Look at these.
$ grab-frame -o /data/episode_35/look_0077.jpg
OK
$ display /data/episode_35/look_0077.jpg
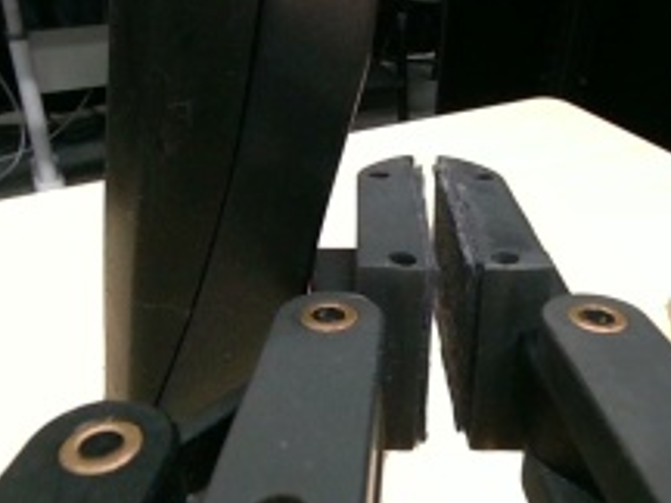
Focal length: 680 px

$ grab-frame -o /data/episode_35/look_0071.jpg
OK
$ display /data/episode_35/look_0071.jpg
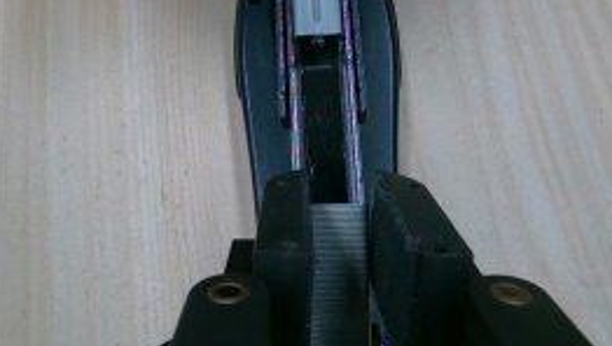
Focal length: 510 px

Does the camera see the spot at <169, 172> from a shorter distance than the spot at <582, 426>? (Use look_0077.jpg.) Nope.
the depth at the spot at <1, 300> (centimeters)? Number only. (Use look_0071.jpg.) 15.7
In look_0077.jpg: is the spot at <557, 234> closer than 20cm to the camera Nope.
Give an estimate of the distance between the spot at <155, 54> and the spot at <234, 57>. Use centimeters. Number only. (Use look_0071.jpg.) 3.3
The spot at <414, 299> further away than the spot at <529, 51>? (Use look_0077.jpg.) Nope.
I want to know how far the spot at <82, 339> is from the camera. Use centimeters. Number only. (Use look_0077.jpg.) 36.3
